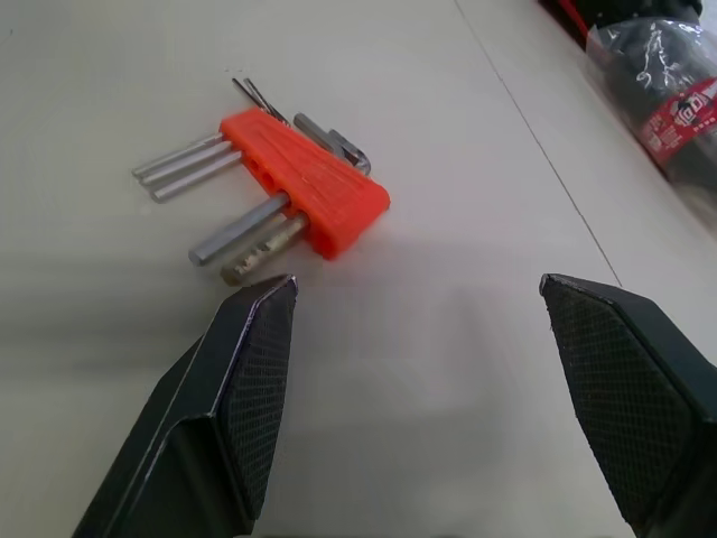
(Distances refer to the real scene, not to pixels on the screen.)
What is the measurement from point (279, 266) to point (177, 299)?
0.029 meters

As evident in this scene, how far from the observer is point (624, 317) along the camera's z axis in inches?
2.81

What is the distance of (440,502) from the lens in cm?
10.8

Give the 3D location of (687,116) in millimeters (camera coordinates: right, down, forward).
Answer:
(203, -93, 265)

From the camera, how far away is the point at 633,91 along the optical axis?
0.294 m

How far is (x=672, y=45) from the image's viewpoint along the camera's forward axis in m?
0.283

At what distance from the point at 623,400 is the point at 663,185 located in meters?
0.293

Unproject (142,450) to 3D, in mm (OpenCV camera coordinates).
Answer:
(-26, 23, 54)

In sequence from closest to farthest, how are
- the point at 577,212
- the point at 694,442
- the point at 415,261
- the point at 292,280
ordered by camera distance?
the point at 694,442 → the point at 292,280 → the point at 415,261 → the point at 577,212

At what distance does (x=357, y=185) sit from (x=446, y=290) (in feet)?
0.148

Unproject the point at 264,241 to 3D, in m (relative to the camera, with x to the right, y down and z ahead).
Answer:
(-0.024, -0.007, 0.119)

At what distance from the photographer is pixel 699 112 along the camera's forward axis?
10.21 inches

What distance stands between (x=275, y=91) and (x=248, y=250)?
0.073 meters

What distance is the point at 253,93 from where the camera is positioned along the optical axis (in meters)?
0.153

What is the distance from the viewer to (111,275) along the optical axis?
0.100 meters

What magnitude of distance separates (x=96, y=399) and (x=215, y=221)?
0.054 metres

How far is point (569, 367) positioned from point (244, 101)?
0.415 feet

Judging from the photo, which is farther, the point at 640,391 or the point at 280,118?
the point at 280,118

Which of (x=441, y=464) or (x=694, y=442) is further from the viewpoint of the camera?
(x=441, y=464)

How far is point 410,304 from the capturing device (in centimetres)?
13.7

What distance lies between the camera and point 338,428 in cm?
10.2

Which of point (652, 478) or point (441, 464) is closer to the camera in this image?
point (652, 478)

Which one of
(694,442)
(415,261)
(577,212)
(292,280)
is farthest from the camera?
(577,212)
